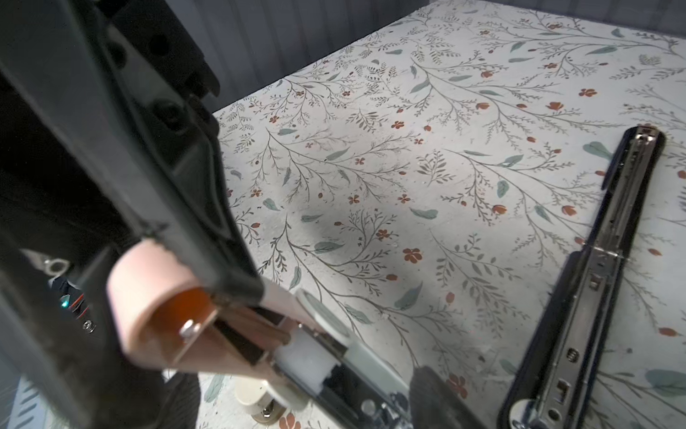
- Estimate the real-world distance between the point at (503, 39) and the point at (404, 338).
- 48.0 cm
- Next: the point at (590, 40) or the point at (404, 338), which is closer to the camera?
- the point at (404, 338)
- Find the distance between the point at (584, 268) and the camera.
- 23.7 cm
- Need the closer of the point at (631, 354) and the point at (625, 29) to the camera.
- the point at (631, 354)
